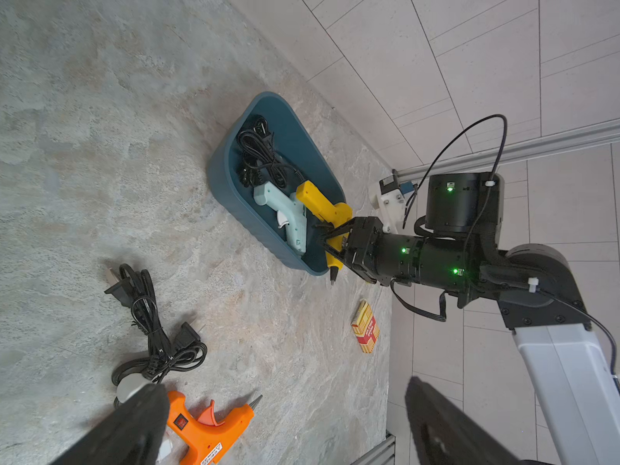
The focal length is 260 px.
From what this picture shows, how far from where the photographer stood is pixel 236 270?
358 mm

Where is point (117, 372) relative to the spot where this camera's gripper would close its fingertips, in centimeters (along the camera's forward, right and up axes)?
(14.5, -18.4, -7.5)

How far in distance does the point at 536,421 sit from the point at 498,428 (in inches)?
3.05

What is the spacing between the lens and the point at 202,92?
0.33m

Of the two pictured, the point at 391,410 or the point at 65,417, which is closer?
the point at 65,417

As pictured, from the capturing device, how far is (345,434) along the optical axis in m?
0.55

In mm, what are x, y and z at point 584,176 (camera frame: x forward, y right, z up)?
(652, 618, 117)

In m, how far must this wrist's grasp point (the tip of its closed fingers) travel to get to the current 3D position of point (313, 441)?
0.49

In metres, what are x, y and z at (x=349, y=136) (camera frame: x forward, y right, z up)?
(0.625, 0.088, 0.206)

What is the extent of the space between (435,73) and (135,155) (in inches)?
20.41

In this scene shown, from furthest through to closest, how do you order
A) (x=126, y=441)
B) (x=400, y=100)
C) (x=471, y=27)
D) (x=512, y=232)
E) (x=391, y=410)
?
(x=391, y=410), (x=512, y=232), (x=400, y=100), (x=471, y=27), (x=126, y=441)

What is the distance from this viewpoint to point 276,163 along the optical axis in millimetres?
386

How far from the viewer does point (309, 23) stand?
428 mm

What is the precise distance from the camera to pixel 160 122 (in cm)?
29.0

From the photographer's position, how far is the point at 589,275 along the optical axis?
0.61 metres

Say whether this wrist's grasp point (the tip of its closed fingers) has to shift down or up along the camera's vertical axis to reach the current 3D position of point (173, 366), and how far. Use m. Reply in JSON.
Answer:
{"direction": "down", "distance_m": 0.084}

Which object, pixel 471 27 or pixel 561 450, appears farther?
pixel 471 27

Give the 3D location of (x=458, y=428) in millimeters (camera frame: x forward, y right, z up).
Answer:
(69, 38, -48)

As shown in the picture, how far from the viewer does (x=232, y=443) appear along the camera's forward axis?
0.32 m

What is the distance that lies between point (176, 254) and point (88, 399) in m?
0.15

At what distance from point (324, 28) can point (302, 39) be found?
0.127ft

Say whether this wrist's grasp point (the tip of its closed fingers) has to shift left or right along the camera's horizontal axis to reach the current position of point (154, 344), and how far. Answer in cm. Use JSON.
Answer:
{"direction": "left", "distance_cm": 14.6}

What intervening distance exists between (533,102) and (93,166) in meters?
0.74

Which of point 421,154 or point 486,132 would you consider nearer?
point 486,132

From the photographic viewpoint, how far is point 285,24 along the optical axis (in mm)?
428

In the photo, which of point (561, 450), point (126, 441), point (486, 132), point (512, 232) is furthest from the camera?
point (512, 232)

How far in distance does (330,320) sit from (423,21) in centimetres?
49.7
